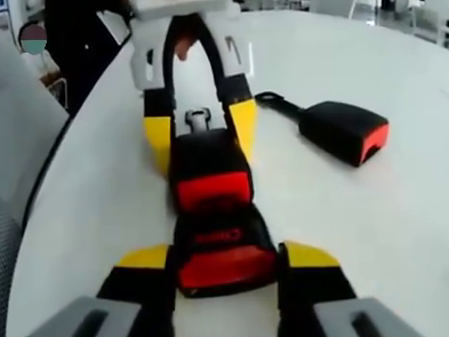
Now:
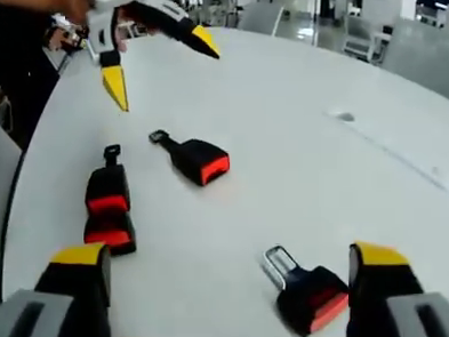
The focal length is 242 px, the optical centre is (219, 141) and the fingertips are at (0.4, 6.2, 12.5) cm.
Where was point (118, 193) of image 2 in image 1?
[238, 171]
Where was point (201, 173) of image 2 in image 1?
[362, 145]
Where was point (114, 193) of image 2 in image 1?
[232, 171]
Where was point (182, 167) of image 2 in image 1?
[317, 138]
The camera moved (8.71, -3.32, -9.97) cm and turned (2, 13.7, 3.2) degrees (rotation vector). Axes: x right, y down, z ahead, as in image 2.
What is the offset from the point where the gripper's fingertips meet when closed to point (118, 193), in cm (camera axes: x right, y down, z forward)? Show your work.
In image 1: (238, 171)
Lens distortion: too large to triangulate
Depth: about 23.9 cm
Right of the camera: about -10.9 cm
Down from the camera: about 5.6 cm
From the fingertips = (right, down, depth) - fingertips = (-10.9, 5.6, 23.9) - (0.4, 6.2, 12.5) = (-11.3, -0.6, 11.4) cm
Between the fingers? no
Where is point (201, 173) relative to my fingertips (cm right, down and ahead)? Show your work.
In image 1: (362, 145)
Lens distortion: too large to triangulate
Depth: about 27.8 cm
Right of the camera = (x - centre x) * depth / focal length = (201 - 219) * 27.8 / 242 = -2.1 cm
Down from the camera = (y - centre y) * depth / focal length = (173 - 141) * 27.8 / 242 = 3.7 cm
From the fingertips = (right, down, depth) - fingertips = (-2.1, 3.7, 27.8) - (0.4, 6.2, 12.5) = (-2.5, -2.5, 15.3) cm
Between the fingers? no
